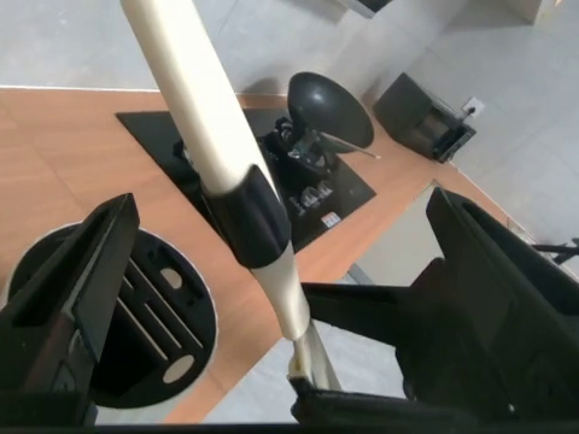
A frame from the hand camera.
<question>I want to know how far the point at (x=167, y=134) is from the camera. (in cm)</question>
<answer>70.0 centimetres</answer>
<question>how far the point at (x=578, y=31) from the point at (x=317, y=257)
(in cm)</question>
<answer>124.4 centimetres</answer>
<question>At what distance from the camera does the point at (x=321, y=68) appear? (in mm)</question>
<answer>1204 millimetres</answer>
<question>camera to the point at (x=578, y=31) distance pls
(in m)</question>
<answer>1.327 metres</answer>
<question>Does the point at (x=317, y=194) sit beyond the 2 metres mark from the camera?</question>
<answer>no</answer>
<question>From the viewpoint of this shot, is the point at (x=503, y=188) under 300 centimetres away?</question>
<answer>yes</answer>
